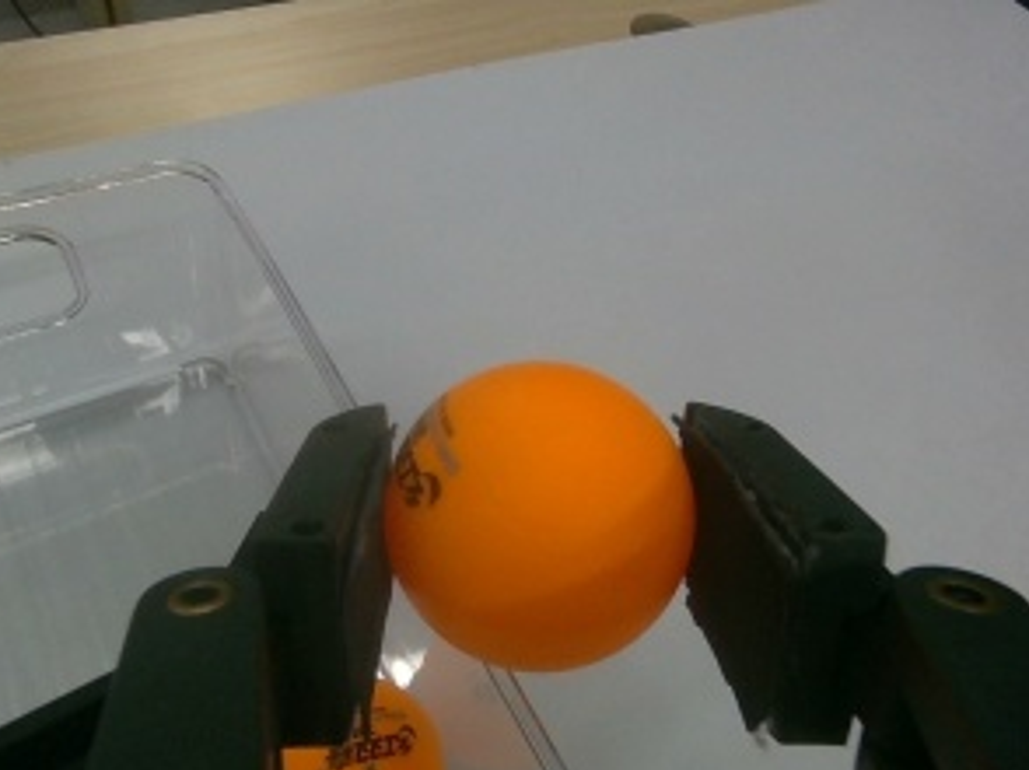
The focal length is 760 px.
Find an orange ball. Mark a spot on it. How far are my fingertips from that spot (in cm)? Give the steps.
Where the fingertips would meet: pixel (527, 470), depth ≈ 11.4 cm
Orange ball: pixel (537, 491), depth ≈ 7.2 cm
Forward = object depth - fingertip depth = 7.2 - 11.4 = -4.2 cm
Right of the fingertips ≈ -0.2 cm
Down from the fingertips ≈ -0.1 cm
Straight-line distance = sqrt(forward^2 + right^2 + down^2) = sqrt((-4.2)^2 + (-0.2)^2 + (-0.1)^2) = 4.2 cm
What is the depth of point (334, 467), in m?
0.086
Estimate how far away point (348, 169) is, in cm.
30.0
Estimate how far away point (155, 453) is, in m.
0.223
